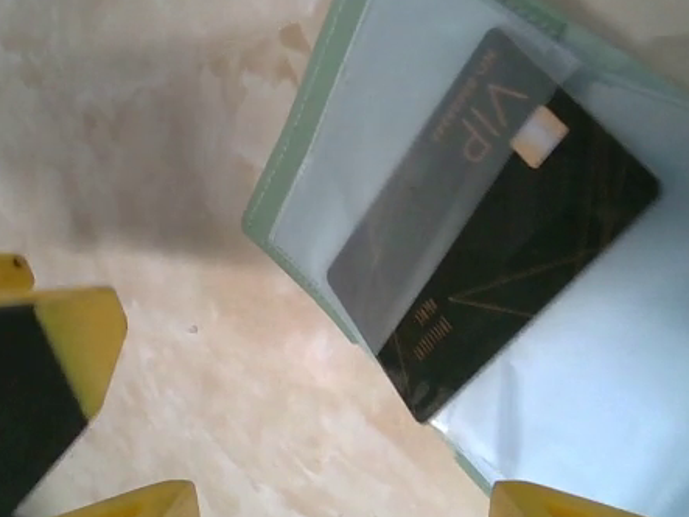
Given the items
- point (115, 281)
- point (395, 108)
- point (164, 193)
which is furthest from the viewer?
point (115, 281)

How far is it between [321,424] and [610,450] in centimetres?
9.6

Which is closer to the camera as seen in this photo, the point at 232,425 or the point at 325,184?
the point at 325,184

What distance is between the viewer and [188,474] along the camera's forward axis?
266 mm

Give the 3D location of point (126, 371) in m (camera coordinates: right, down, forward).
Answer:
(-0.104, 0.054, 0.290)

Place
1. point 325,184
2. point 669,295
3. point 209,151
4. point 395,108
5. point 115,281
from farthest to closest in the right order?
point 115,281 → point 209,151 → point 325,184 → point 395,108 → point 669,295

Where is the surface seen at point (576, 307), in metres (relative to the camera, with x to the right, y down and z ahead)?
(0.054, 0.011, 0.142)

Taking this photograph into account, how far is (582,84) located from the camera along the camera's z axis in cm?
13.3

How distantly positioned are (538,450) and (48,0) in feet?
0.942

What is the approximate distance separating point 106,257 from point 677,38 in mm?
246

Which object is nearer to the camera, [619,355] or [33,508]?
[619,355]

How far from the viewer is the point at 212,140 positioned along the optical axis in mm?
223

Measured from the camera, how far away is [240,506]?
0.244 m

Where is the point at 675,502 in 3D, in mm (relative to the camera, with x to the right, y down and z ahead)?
(73, 54, 133)

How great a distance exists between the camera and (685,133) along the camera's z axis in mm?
123

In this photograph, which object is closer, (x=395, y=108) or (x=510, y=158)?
(x=510, y=158)

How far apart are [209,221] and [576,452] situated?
0.149 meters

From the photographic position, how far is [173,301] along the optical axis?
0.835 feet

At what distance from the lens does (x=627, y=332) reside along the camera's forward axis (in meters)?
0.135

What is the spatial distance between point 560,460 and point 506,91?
3.54 inches

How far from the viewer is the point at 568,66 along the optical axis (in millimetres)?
134

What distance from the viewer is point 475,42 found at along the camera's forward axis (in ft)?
0.491

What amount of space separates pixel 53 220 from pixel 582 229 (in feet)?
0.911
